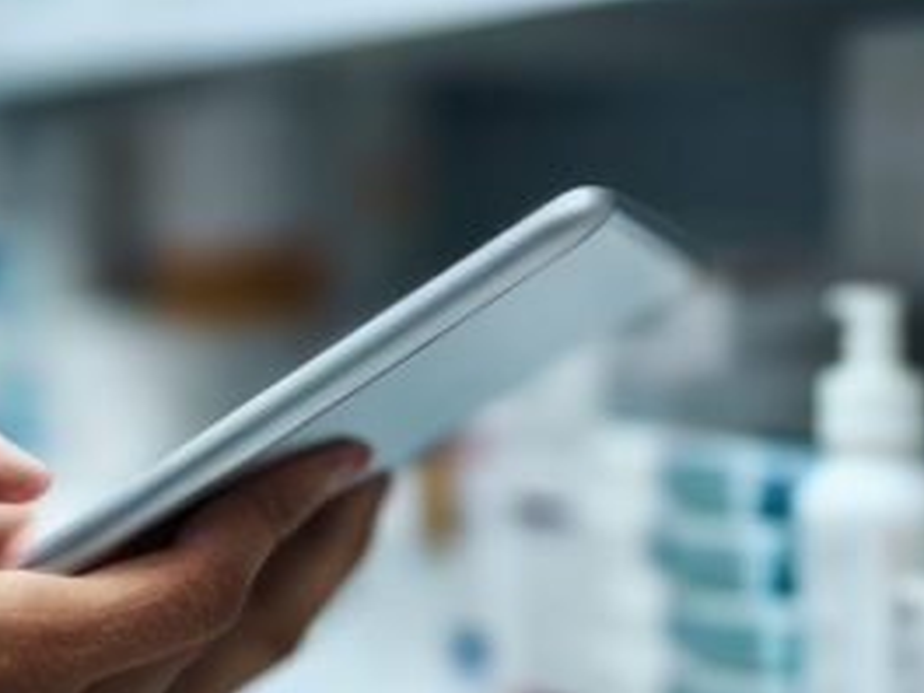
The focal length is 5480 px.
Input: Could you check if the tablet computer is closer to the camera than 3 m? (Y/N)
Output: Y
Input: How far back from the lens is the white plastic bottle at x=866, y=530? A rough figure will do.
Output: 1.7 m
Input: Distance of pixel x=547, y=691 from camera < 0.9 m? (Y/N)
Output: N
